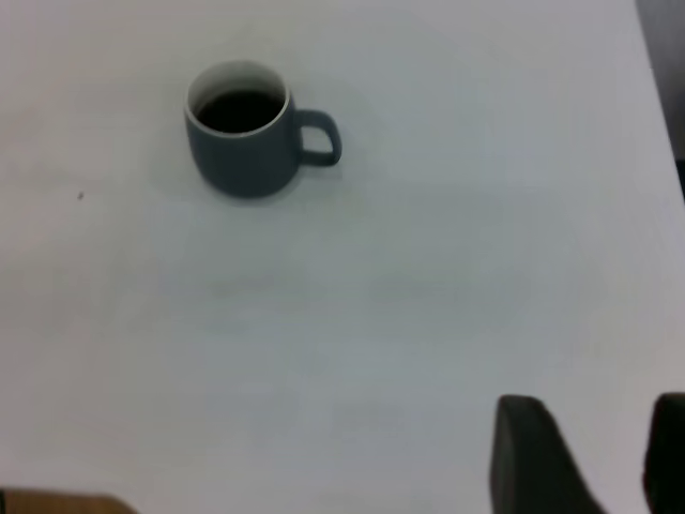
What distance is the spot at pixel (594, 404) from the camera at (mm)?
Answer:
Roughly 490 millimetres from the viewpoint.
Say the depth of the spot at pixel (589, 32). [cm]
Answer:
About 68.1 centimetres.
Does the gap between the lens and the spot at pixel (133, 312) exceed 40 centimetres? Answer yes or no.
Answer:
yes
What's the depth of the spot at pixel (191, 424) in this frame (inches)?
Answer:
That's 18.8 inches.
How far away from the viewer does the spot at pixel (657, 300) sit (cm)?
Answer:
53.3 centimetres or so.
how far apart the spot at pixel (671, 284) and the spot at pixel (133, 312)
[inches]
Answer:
Around 17.2 inches.
